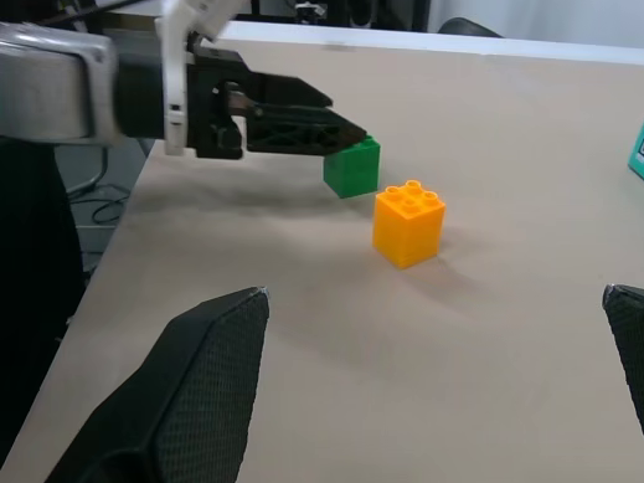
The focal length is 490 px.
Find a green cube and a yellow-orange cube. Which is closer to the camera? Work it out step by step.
Green cube: pixel (351, 168), depth ~ 33.5 cm
Yellow-orange cube: pixel (410, 211), depth ~ 26.8 cm
Depths: 26.8 < 33.5
Closer: yellow-orange cube
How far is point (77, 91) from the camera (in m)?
0.250
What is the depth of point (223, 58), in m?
0.270
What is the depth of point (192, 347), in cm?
6.9
